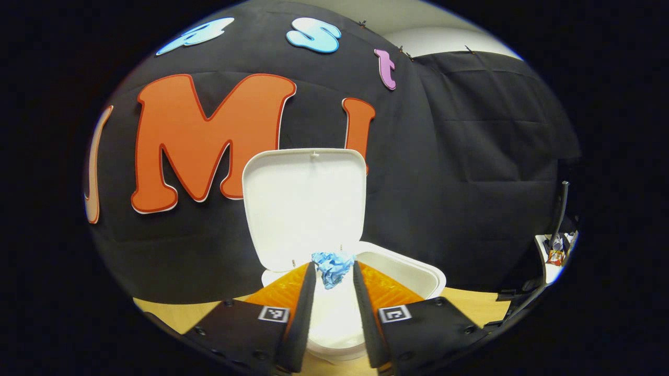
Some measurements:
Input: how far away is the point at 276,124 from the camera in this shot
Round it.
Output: Around 35 cm.
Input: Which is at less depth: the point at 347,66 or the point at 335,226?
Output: The point at 335,226.
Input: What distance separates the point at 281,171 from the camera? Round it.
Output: Around 21 cm.
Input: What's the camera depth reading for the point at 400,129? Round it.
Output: Around 64 cm.
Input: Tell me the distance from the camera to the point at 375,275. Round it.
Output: Around 11 cm.
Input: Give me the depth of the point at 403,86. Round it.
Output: Around 64 cm.
